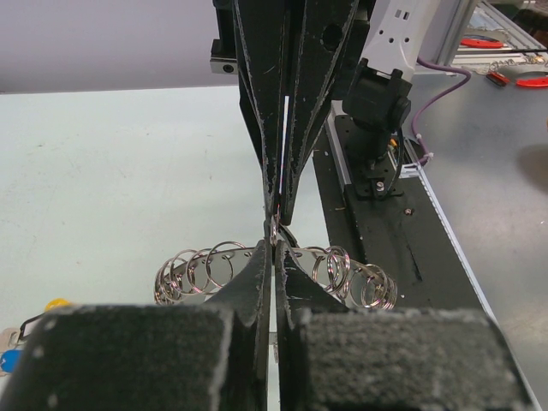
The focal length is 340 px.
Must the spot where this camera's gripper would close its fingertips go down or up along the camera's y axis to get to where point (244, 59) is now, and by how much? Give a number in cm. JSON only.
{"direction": "up", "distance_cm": 8.1}

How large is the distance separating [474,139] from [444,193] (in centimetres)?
16.1

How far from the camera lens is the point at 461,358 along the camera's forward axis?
0.104 feet

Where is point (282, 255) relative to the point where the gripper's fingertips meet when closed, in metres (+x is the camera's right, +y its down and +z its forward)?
(0.004, 0.000, -0.025)

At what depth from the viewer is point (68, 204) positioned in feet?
1.592

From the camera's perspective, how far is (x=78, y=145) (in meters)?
0.570

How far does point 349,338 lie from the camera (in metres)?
0.033

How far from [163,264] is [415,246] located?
1.061ft

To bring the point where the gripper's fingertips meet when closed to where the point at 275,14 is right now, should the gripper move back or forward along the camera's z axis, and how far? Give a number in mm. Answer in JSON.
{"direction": "back", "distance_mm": 23}

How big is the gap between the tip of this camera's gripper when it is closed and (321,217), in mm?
326

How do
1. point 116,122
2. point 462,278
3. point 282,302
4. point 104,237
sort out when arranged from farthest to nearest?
point 116,122 → point 104,237 → point 462,278 → point 282,302

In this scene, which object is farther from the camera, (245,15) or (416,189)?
(416,189)

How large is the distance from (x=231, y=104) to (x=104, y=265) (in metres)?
0.382

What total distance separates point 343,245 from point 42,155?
513 mm

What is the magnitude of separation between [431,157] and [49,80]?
79.4 centimetres

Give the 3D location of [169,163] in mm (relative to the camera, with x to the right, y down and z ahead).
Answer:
(-175, -72, 541)

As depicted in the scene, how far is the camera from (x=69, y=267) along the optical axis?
1.365 ft

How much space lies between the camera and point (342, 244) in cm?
44.6

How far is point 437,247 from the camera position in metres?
0.430

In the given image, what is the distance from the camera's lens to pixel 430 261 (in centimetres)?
41.7

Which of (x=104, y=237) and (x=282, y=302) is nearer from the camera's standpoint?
(x=282, y=302)

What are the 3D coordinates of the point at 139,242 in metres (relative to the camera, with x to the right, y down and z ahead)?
(-0.181, 0.046, 0.441)

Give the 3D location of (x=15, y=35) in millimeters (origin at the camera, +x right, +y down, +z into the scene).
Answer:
(-513, -339, 652)

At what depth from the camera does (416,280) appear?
401 millimetres

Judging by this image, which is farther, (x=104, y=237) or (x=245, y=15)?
(x=104, y=237)

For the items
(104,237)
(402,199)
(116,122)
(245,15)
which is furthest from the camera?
(116,122)

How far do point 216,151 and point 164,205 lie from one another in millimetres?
134
